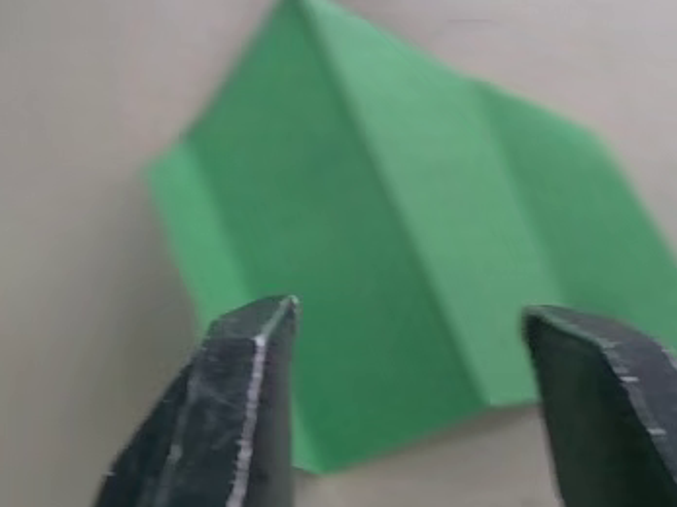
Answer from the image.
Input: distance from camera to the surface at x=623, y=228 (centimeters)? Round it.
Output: The camera is 20 centimeters from the surface at x=623, y=228.
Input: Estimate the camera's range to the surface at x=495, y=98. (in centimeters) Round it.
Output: I'd estimate 21 centimeters.
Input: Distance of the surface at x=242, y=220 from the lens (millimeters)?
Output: 184 millimeters.
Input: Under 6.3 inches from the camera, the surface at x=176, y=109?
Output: No
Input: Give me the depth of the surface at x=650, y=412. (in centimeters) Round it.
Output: Looks like 7 centimeters.
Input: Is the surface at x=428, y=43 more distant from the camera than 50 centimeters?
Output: No
